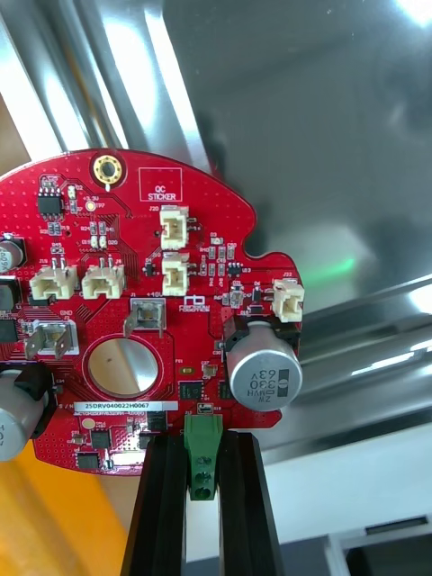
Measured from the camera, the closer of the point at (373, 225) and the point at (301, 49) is the point at (301, 49).
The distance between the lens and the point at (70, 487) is 7.1 inches.
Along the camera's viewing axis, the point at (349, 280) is 6.6 inches out.
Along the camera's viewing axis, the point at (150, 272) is 3.7 inches out.
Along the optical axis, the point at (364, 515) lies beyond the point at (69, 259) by 5.2 inches.
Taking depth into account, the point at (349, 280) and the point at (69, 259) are 5.0 inches apart.
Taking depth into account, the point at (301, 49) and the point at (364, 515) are 10.4 inches apart.
